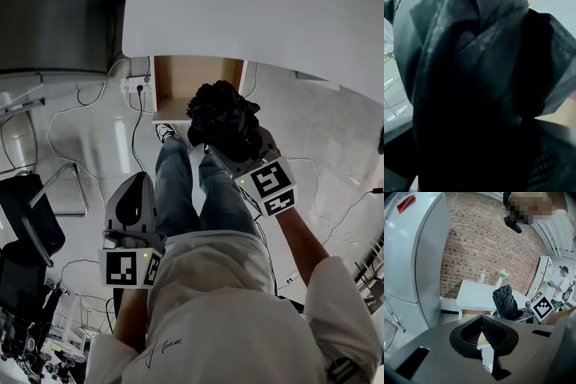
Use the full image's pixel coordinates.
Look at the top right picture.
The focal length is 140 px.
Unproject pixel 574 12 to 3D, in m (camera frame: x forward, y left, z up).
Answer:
(0.319, -0.301, 0.229)

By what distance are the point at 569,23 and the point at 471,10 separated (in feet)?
1.23

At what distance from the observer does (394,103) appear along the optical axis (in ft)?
4.31

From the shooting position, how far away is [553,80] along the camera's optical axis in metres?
0.07

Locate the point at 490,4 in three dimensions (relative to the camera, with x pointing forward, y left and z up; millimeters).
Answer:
(51, -6, 40)

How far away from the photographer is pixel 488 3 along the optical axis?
50 mm

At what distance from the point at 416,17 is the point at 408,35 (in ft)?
0.04

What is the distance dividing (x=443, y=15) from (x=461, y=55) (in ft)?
0.06

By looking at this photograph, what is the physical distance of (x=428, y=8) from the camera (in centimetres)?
5.0

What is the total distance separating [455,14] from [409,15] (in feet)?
0.09

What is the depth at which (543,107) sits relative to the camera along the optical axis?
82 millimetres

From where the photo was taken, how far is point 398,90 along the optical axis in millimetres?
1437

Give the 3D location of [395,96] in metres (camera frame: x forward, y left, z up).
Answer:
(1.381, 0.918, -0.049)

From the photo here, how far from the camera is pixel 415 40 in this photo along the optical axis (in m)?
0.06

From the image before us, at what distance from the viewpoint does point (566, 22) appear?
30.1 cm

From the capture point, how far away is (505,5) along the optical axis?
54mm

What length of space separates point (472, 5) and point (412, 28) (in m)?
0.03

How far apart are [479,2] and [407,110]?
1.37 meters
